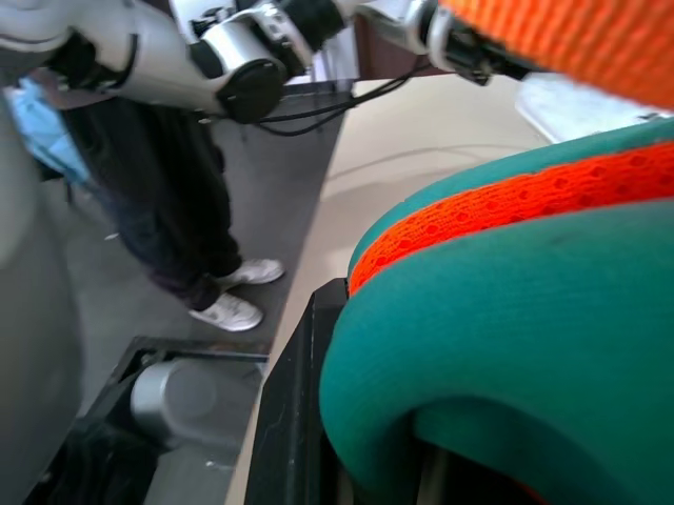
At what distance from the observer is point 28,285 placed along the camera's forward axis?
20.5 cm

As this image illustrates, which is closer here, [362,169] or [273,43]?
[273,43]

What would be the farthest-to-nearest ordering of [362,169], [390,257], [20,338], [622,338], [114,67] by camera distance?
[362,169] > [114,67] > [20,338] > [390,257] > [622,338]

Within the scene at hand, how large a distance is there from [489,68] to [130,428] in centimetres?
41.8

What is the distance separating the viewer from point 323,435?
58 millimetres

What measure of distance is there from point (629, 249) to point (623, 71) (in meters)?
0.028

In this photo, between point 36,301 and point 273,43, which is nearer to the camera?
point 36,301

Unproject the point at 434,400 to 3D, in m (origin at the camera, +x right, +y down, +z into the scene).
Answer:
(0.013, 0.018, 0.050)

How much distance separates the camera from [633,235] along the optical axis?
41mm

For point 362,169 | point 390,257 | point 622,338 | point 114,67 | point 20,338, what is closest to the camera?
point 622,338

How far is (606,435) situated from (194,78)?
34.9 centimetres

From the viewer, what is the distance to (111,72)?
11.30 inches

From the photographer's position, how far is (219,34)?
0.328 m

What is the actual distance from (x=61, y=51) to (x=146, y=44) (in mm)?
54

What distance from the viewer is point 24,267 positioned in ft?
0.665

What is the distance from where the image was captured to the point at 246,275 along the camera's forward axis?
1.093 m

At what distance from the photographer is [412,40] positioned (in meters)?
0.340

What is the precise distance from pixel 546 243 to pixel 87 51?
0.317m

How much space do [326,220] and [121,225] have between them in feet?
2.153

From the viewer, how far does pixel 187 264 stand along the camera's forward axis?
0.957 metres

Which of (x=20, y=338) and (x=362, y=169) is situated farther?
(x=362, y=169)

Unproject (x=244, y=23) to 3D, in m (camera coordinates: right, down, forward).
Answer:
(-0.069, -0.184, 0.333)

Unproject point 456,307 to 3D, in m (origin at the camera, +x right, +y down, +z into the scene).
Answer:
(0.014, 0.006, 0.046)
